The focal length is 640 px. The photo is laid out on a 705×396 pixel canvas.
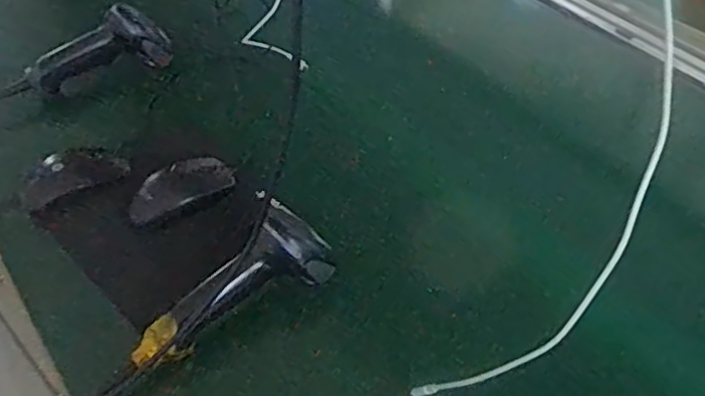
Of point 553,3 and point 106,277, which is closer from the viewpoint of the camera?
point 106,277

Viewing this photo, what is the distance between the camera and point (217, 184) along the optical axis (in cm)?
66.9

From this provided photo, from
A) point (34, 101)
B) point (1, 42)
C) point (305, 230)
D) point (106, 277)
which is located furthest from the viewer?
point (1, 42)

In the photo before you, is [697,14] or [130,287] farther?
[697,14]

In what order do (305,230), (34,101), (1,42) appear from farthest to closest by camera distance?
1. (1,42)
2. (34,101)
3. (305,230)

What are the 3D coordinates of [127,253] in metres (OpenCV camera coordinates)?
(-0.227, 0.056, 0.643)

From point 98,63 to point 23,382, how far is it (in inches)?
31.91

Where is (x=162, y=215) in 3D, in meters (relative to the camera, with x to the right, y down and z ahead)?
(-0.194, 0.018, 0.651)

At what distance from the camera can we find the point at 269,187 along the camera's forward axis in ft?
2.23

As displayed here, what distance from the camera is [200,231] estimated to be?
0.67m

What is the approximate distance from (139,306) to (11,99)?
0.32 meters

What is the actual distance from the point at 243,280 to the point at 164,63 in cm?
37.6

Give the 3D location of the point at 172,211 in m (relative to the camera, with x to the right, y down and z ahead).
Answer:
(-0.184, 0.014, 0.655)

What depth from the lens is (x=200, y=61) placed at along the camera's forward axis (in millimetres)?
798

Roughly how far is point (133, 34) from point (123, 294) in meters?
0.33

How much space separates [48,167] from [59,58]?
0.17 m

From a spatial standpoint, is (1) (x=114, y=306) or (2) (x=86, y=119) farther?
(2) (x=86, y=119)

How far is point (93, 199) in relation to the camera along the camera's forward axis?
650 millimetres

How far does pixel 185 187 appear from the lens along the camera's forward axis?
66.0 cm

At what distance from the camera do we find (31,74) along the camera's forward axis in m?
0.77

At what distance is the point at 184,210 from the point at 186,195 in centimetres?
1.6

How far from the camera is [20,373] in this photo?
129.5 centimetres

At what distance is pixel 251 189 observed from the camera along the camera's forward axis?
67.7 cm
